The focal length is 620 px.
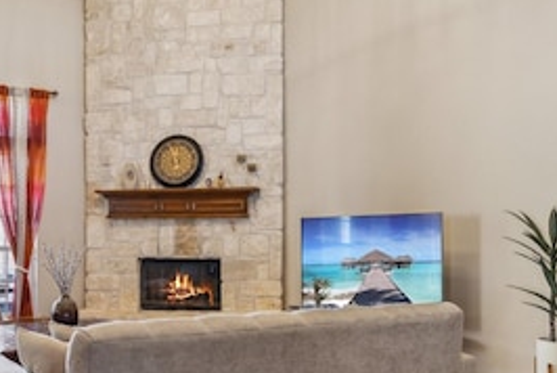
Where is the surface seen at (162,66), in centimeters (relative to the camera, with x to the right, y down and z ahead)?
(-127, -127, 657)

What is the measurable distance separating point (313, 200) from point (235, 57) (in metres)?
1.74

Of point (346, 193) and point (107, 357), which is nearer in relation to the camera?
point (107, 357)

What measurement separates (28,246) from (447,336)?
4.62m

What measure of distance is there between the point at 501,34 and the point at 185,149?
3.09 metres

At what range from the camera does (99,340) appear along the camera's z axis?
6.03ft

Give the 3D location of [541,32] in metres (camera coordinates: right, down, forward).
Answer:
(1.65, -0.98, 4.52)

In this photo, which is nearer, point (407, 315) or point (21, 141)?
point (407, 315)

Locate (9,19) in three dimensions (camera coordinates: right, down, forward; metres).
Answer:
(-2.81, -1.73, 6.15)

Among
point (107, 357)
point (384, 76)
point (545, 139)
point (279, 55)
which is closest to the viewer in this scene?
point (107, 357)

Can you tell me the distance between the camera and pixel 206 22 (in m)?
6.66

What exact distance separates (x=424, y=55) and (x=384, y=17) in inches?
23.0

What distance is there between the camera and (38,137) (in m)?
6.13

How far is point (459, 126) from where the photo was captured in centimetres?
496

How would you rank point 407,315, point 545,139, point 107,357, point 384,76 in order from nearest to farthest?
1. point 107,357
2. point 407,315
3. point 545,139
4. point 384,76

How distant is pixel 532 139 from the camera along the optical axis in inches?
178

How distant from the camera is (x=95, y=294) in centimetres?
631

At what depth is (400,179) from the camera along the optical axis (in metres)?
5.36

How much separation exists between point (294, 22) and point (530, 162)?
2.93 m

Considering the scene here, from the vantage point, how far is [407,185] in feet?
17.4

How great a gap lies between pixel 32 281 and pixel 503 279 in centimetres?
436

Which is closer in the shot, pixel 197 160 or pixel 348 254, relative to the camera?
pixel 348 254

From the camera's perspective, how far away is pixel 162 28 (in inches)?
261
